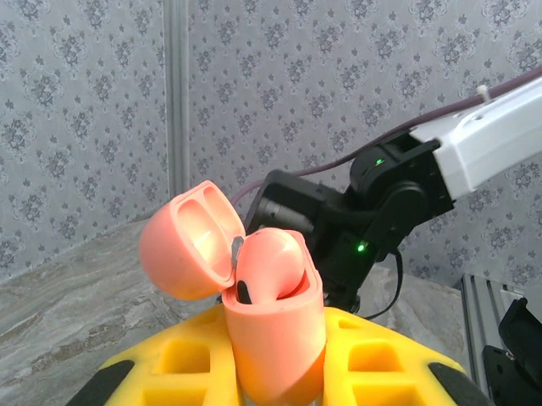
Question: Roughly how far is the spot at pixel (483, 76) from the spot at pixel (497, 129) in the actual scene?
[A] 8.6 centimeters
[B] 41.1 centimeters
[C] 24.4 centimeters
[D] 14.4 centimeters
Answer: B

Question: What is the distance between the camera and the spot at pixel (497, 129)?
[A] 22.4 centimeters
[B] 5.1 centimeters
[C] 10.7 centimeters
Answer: A

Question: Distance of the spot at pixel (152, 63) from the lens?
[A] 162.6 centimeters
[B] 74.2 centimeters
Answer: B

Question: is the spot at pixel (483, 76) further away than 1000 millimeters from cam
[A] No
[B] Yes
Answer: A

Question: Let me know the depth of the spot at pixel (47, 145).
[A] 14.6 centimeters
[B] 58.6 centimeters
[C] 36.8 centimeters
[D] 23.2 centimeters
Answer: B

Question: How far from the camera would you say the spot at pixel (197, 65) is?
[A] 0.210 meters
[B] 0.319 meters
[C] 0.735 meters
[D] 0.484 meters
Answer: C

